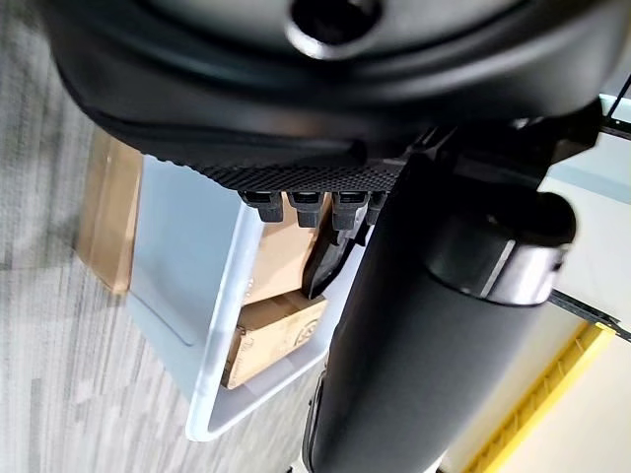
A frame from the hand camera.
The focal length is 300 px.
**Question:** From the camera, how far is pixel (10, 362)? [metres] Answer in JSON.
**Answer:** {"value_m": 0.612}

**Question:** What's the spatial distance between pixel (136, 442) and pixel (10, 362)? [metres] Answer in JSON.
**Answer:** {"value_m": 0.598}

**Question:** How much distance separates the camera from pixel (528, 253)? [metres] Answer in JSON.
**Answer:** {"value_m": 0.053}

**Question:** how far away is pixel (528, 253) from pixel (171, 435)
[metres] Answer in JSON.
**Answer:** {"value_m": 1.471}

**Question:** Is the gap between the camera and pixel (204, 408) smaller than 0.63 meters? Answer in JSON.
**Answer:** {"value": true}

